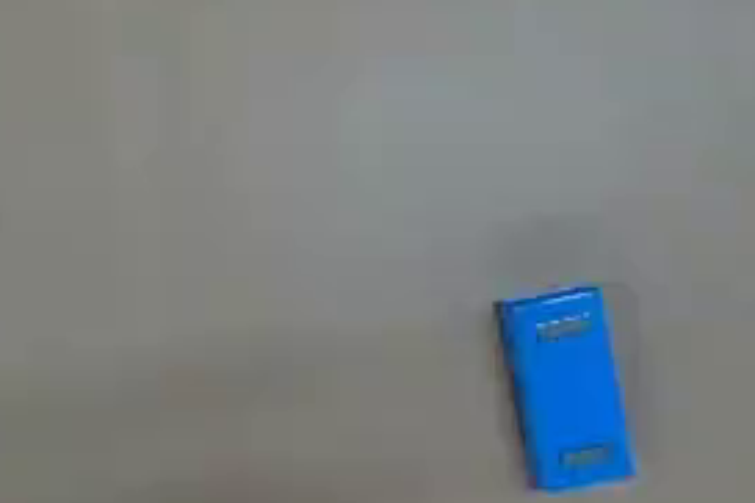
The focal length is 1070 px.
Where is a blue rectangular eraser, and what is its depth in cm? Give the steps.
Position in the image: (554, 333)
Edges: (548, 293), (584, 486)
Size in the image = sqrt((584 - 548)^2 + (486 - 293)^2) = 196 px
Physical size: about 10.9 cm
Depth = focal length * physical size / size in the image = 1070 * 10.9 / 196 = 59.5 cm
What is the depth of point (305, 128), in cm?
60.9
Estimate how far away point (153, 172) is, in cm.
61.0
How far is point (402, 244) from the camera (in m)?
0.61
